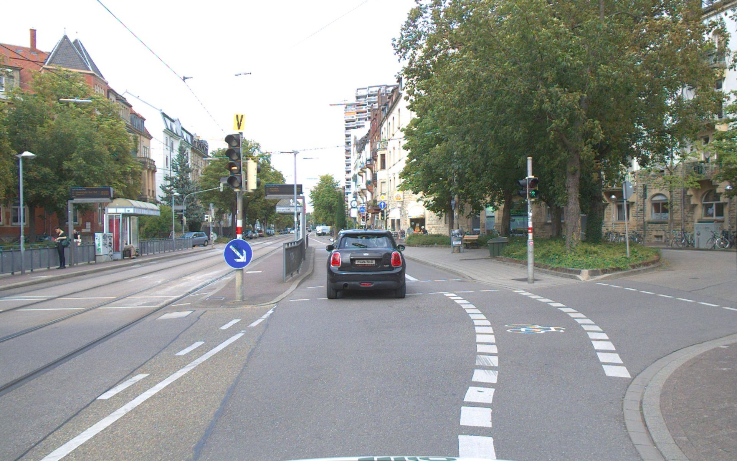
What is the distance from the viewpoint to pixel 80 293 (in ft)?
53.2

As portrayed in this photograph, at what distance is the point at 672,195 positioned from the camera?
1858 inches

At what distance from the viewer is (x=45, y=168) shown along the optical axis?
4563 cm

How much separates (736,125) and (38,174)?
4612 centimetres

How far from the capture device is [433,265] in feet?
86.3

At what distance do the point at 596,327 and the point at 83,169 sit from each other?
4460cm

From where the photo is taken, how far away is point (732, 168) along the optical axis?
3481 cm

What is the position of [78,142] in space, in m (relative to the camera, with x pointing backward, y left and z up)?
(-44.92, 21.44, 5.80)

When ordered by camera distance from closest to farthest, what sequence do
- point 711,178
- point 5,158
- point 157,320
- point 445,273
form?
1. point 157,320
2. point 445,273
3. point 711,178
4. point 5,158

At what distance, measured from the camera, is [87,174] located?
45.6 m

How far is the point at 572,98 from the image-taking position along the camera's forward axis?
62.2 ft

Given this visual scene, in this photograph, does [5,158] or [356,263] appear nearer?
[356,263]

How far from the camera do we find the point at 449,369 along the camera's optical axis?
6710mm

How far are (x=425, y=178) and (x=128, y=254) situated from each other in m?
19.7

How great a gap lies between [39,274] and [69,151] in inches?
1116

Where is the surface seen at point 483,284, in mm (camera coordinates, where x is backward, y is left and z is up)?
(-16995, -2987, -1498)

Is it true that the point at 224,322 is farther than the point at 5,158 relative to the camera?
No

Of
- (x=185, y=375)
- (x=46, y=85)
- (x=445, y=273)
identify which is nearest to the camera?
(x=185, y=375)

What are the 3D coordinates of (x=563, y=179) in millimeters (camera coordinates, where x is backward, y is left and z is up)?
(-22317, -6800, 1619)

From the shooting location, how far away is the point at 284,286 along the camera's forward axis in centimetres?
1593

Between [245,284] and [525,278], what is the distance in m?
8.18

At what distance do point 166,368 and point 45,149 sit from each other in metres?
43.9

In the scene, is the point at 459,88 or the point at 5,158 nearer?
the point at 459,88
